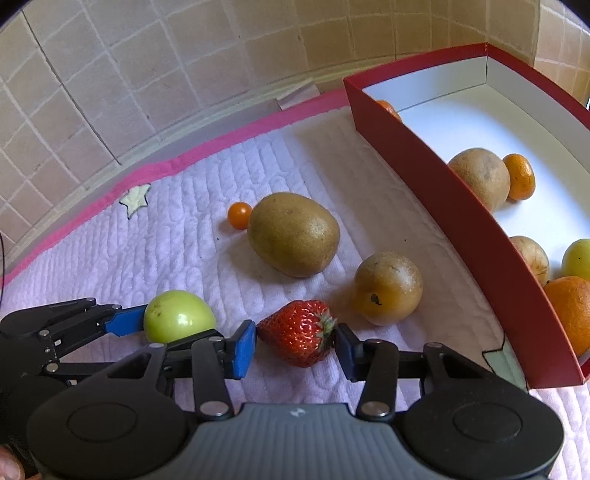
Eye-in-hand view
### To put the red strawberry seen at 296,332 at the brown kiwi, which way in the frame must it move? Pick up or down.
A) down
B) up
B) up

### Which vertical direction in the frame gets the red strawberry seen at 296,332 over to the small orange cherry tomato seen at 239,215?
A) up
B) down
A) up

### With respect to the picture, does the red cardboard box seen at 461,236 head down or up to reach the red strawberry seen at 296,332?
A) down
B) up
A) down

### So in this shot, is the brown kiwi right or left of the brownish round fruit seen at 387,287?
A) left
B) right
A) left

### If a person carried the small orange cherry tomato seen at 239,215 to the red strawberry seen at 296,332, would they be moving it farther from the camera or closer to the camera?
A) farther
B) closer
B) closer

### Someone wants to drag the brownish round fruit seen at 387,287 to the red strawberry seen at 296,332. Do they drag it right or left in the picture?
A) right
B) left
B) left

### Based on the photo, is the red strawberry seen at 296,332 narrow enough to grip with fingers that open to 2cm?
A) No
B) Yes
A) No

